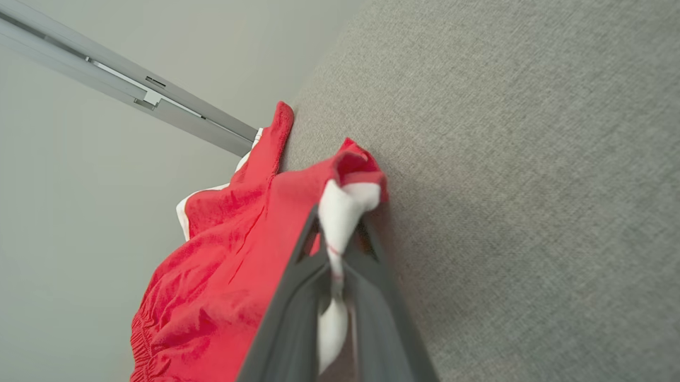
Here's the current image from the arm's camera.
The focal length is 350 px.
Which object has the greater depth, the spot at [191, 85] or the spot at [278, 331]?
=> spot at [191, 85]
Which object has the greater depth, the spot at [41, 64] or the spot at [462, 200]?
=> spot at [41, 64]
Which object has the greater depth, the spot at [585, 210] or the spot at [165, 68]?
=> spot at [165, 68]
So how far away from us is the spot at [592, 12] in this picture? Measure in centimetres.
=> 13.7
